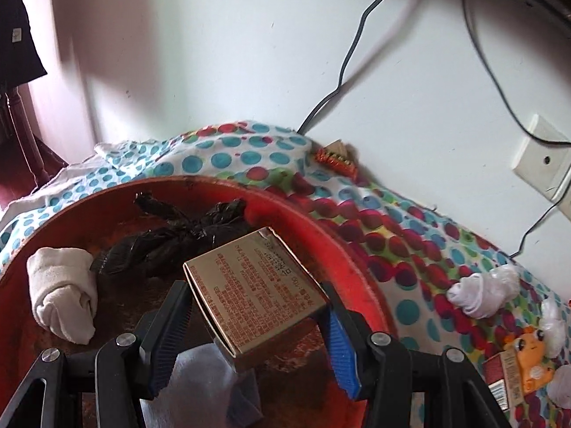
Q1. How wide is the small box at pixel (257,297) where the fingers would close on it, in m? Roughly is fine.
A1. The width across the small box at pixel (257,297) works out to 0.04 m.

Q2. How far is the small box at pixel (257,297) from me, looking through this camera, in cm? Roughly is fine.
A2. The small box at pixel (257,297) appears at a camera distance of 10 cm.

